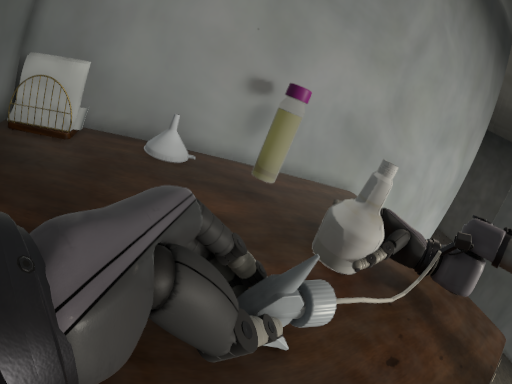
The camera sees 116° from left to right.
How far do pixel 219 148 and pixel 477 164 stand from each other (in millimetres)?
6305

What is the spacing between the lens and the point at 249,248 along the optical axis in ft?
1.087

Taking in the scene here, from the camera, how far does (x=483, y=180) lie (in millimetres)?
4039

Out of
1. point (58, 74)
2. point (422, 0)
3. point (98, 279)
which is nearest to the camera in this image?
point (98, 279)

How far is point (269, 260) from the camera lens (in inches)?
12.73

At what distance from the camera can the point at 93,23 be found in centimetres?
37.4

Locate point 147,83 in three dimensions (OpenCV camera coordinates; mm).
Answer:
(-240, -240, 489)

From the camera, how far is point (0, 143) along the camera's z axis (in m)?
0.272

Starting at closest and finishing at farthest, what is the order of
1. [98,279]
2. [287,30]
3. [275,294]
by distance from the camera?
[98,279], [275,294], [287,30]

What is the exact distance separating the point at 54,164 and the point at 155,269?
1.229 ft

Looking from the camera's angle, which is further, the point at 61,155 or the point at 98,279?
the point at 61,155

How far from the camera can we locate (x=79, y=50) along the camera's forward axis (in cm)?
39.1

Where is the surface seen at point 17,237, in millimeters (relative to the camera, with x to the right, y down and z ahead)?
(-48, 9, 34)

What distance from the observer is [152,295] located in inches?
2.47

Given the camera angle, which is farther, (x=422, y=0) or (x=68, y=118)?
(x=422, y=0)

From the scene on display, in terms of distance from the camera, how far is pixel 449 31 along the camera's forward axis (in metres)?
0.669

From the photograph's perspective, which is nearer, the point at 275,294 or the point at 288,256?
the point at 275,294

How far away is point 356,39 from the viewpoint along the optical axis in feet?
1.939

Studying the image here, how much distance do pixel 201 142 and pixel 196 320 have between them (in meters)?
0.567

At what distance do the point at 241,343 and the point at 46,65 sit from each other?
0.577 meters

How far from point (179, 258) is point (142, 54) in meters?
0.540

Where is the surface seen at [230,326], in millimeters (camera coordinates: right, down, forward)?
(-9, 49, 83)

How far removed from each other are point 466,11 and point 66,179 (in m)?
1.493
